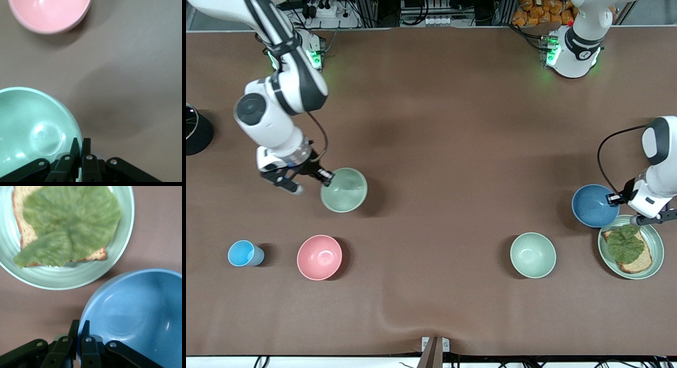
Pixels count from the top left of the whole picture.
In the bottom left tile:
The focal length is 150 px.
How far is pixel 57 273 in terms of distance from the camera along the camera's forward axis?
0.715 ft

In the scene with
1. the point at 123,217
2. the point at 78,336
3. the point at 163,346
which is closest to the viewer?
the point at 78,336

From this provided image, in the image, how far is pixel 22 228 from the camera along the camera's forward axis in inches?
7.49

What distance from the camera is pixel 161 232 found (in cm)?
21.8

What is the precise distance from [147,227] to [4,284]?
9.23 inches

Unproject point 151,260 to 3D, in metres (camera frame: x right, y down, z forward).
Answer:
(0.092, -0.026, 0.225)

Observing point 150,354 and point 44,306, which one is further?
point 44,306

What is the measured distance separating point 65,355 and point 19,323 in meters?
0.179

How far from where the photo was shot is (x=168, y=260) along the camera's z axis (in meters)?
0.225

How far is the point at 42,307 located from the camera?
234mm

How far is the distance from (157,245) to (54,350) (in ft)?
0.660

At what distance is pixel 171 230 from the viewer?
21.8 centimetres

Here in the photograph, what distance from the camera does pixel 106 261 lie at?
207mm

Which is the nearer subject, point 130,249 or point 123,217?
point 123,217

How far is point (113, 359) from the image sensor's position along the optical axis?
10.4 cm

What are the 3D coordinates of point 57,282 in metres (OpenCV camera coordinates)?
(-0.048, 0.008, 0.211)

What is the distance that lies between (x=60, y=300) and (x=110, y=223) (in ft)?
0.445
